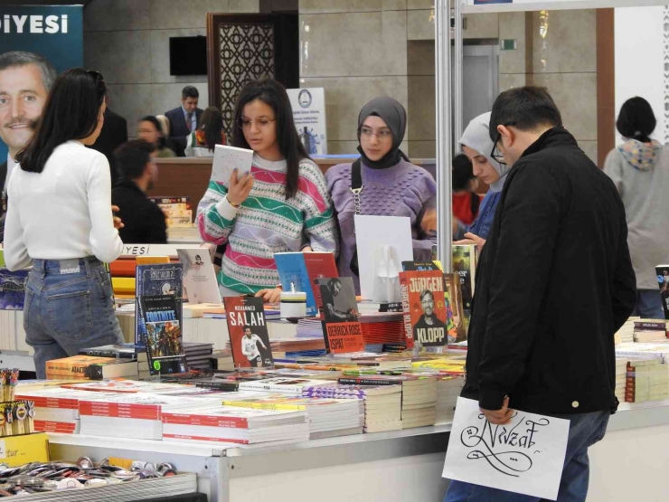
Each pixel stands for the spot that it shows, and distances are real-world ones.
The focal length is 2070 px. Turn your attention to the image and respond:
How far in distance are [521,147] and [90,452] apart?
4.03ft

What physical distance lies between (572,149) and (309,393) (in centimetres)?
85

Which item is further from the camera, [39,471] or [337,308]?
[337,308]

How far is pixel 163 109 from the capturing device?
28.7 metres

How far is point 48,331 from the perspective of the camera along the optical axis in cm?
662

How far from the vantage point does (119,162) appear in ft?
32.5

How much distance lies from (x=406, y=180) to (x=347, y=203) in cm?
31

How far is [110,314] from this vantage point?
6.70 m

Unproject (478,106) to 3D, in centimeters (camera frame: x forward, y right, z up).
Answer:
(2258, 157, 157)

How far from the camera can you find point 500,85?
2050 cm

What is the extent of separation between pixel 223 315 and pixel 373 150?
1.59m

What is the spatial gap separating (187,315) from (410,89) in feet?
50.3

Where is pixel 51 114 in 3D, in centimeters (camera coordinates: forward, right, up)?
(668, -91, 44)

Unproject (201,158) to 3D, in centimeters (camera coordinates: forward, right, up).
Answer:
(2135, -137, 95)

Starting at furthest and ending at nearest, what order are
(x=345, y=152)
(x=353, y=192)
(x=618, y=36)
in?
1. (x=345, y=152)
2. (x=618, y=36)
3. (x=353, y=192)

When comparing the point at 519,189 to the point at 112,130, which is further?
the point at 112,130

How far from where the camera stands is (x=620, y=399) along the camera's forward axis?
5.65 m

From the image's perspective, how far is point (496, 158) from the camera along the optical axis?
573cm

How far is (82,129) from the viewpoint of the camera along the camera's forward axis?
6670 mm

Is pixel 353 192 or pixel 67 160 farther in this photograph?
pixel 353 192

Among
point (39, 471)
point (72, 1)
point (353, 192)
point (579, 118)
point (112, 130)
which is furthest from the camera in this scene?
point (72, 1)

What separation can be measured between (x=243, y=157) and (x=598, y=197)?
3166mm

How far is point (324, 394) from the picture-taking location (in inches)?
191
